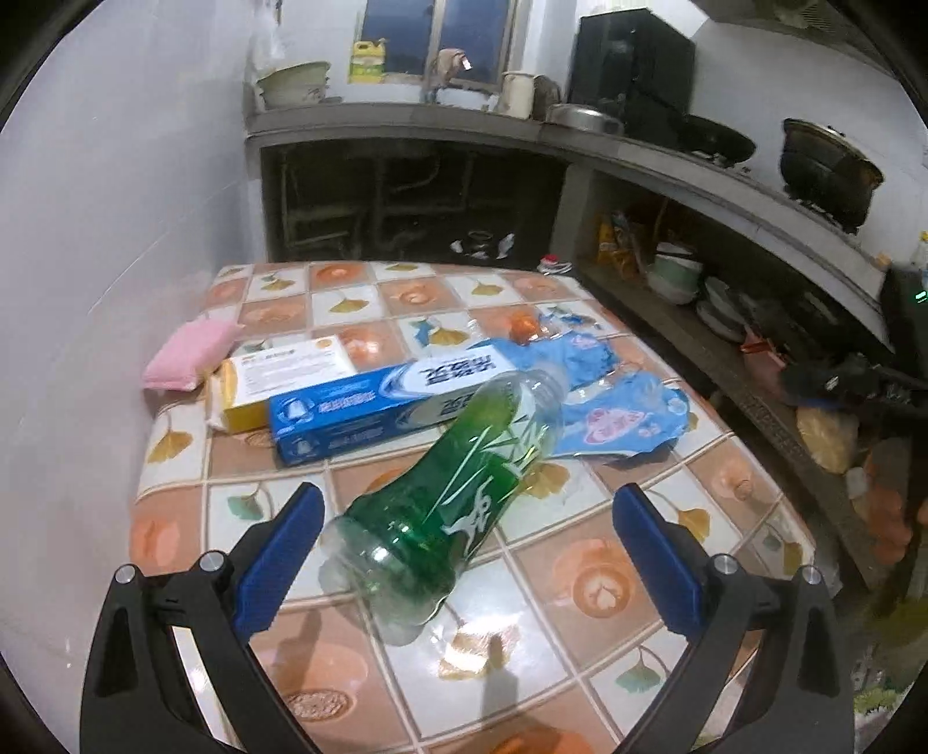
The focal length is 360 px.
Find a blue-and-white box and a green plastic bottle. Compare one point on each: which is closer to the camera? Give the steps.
Blue-and-white box: pixel (343, 414), depth: about 24.4 cm
Green plastic bottle: pixel (404, 540), depth: about 14.7 cm
Comparison: 14.7 < 24.4
Closer to the camera: green plastic bottle
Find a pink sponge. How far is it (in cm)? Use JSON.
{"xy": [198, 347], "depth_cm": 27.8}
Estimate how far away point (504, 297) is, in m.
0.491
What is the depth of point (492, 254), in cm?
124.8
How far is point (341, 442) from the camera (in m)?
0.251
